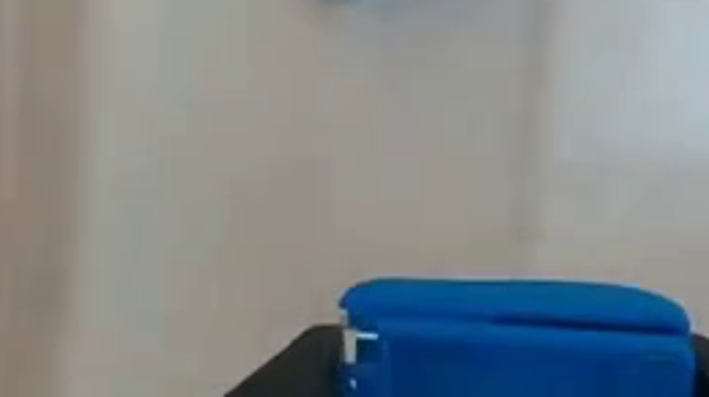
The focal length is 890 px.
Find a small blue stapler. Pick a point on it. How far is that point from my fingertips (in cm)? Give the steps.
Where the fingertips would meet: at (509, 366), depth ≈ 10.9 cm
Small blue stapler: at (516, 370), depth ≈ 9.4 cm
Ahead = object depth - fingertip depth = 9.4 - 10.9 = -1.5 cm
Right of the fingertips ≈ -0.1 cm
Down from the fingertips ≈ -0.2 cm
Distance = √(ahead² + right² + down²) = √((-1.5)² + (-0.1)² + (-0.2)²) = 1.5 cm
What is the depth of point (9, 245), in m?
0.18
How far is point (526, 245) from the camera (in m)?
0.18
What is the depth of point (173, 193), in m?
0.18
